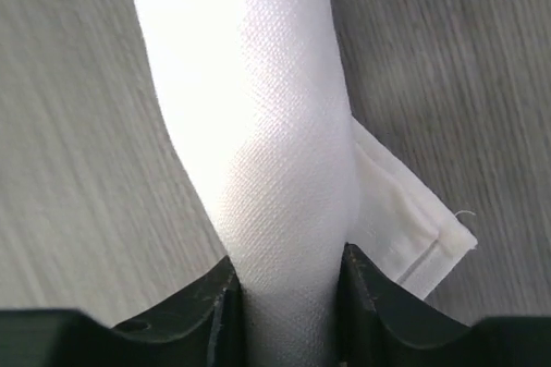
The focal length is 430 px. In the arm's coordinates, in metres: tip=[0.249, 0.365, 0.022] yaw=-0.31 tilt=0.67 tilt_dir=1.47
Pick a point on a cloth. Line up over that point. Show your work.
Cloth: at (292, 181)
Where the gripper would land: (299, 253)
Offset right in the picture: about 0.005 m
Offset up in the picture: about 0.032 m
Picture right, in the arm's axes = (cos(yaw), sin(yaw)) = (cos(-0.31), sin(-0.31)) = (0.952, -0.305)
Picture up, in the arm's axes = (-sin(yaw), cos(yaw)) = (0.305, 0.952)
Move = offset right * picture right + offset up * picture up = 0.005 * (0.952, -0.305) + 0.032 * (0.305, 0.952) = (0.015, 0.029) m
Goal = tip + move = (0.249, 0.365) + (0.015, 0.029) = (0.264, 0.394) m
Length of the move = sqrt(0.015^2 + 0.029^2) = 0.033 m
Lined up already (within 0.02 m)? 0.033 >= 0.02, so no
